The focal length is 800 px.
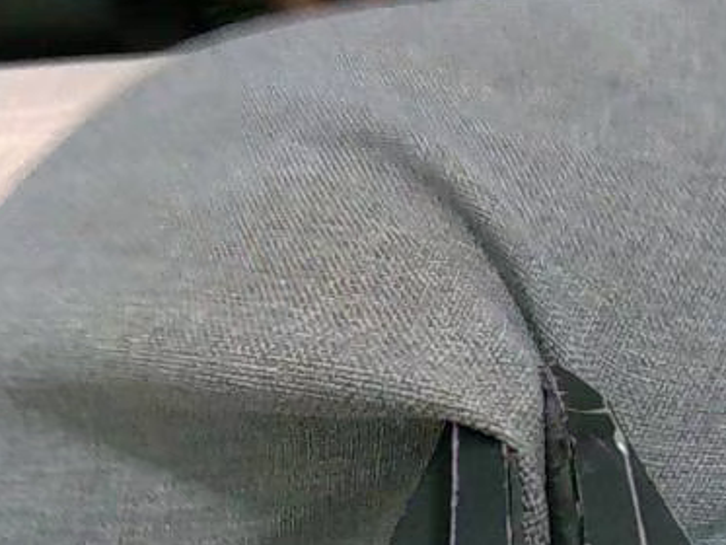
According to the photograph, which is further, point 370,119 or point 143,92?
point 143,92

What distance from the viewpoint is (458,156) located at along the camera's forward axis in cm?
11.8

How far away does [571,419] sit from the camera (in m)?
0.085

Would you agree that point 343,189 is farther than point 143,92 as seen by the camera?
No

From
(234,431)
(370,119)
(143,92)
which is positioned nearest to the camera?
(234,431)

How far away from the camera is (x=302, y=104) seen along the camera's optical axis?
137mm

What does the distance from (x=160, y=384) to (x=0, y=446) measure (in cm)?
4.0

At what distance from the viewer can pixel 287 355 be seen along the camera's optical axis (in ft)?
0.305

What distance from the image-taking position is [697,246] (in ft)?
0.368

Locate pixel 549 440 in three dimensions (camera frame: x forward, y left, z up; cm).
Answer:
(8.7, -2.1, -1.9)

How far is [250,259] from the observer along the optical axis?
10.7cm

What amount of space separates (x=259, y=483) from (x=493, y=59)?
8.3cm

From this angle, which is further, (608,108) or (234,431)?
(608,108)

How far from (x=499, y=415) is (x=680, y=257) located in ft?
0.150

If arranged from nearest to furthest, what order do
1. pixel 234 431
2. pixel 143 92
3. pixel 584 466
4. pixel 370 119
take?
pixel 584 466
pixel 234 431
pixel 370 119
pixel 143 92

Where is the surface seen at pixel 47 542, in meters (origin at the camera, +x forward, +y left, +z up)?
(0.123, 0.047, -0.040)

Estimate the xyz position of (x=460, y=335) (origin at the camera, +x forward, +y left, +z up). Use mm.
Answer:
(91, -11, -7)

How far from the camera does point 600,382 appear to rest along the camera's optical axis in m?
0.103

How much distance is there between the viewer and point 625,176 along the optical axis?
0.392 feet

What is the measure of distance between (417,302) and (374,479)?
0.99 inches

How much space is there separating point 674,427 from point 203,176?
81mm

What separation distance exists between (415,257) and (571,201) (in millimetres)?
30

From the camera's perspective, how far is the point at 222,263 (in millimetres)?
109
